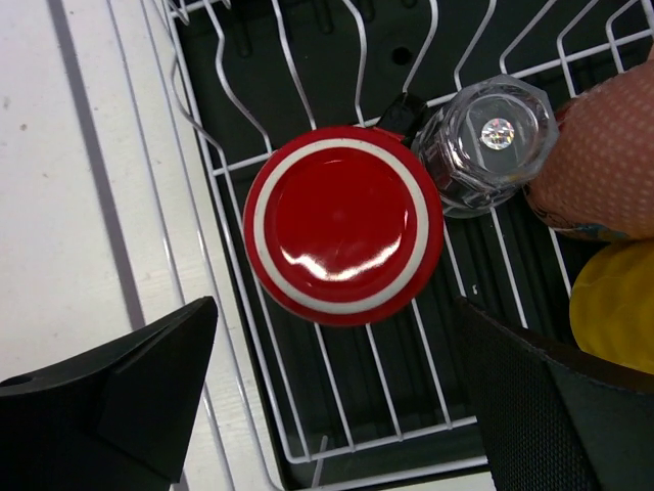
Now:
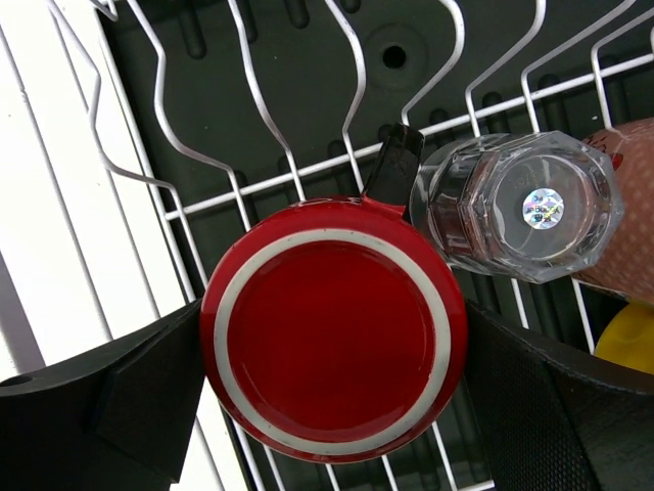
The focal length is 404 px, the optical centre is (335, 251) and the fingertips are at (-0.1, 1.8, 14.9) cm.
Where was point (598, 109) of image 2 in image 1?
[566, 88]
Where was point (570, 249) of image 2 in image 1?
[521, 166]
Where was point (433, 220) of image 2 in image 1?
[423, 161]
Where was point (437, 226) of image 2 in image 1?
[427, 168]
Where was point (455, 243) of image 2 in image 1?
[439, 177]
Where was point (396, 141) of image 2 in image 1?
[398, 103]
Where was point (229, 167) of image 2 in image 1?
[265, 132]
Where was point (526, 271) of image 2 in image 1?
[489, 181]
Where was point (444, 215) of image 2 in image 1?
[429, 155]
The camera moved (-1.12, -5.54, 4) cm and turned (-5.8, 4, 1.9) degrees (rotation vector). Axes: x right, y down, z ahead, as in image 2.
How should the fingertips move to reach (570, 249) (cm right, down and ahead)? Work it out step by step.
In image 1: (521, 166)
Lens distortion: small
Corrected for the turn = (521, 166) rotated by (5.8, -4, -1.9) degrees = (489, 120)
Parallax in y = 120 - 249 = -129 px
Pixels from centre = 120 - 251 = -131 px
Depth = (focal length * move down - pixels from centre * move ahead) / parallax = (404 * (-5.54) - (-131) * 4) / (-129) = (-2238.16 - (-524)) / (-129) = -1714.16 / (-129) = 13.3 cm
Right of the camera ≈ 7.9 cm
Down from the camera ≈ -0.1 cm
Offset = (right, down, depth) - fingertips = (7.9, -0.1, 13.3) - (-0.1, 1.8, 14.9) = (8.0, -1.9, -1.6) cm
Between the fingers? no
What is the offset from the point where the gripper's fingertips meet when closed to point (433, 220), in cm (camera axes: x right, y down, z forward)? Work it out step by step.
In image 1: (423, 161)
Lens distortion: small
Corrected for the turn = (423, 161) rotated by (5.8, -4, -1.9) degrees = (392, 116)
Parallax in y = 116 - 220 = -104 px
Pixels from centre = 116 - 251 = -135 px
Depth = (focal length * move down - pixels from centre * move ahead) / parallax = (404 * (-5.54) - (-135) * 4) / (-104) = (-2238.16 - (-540)) / (-104) = -1698.16 / (-104) = 16.3 cm
Right of the camera = (x - centre x) * depth / focal length = (433 - 335) * 16.3 / 404 = 4.0 cm
Down from the camera = (y - centre y) * depth / focal length = (220 - 251) * 16.3 / 404 = -1.3 cm
Offset = (right, down, depth) - fingertips = (4.0, -1.3, 16.3) - (-0.1, 1.8, 14.9) = (4.1, -3.1, 1.4) cm
Between the fingers? no
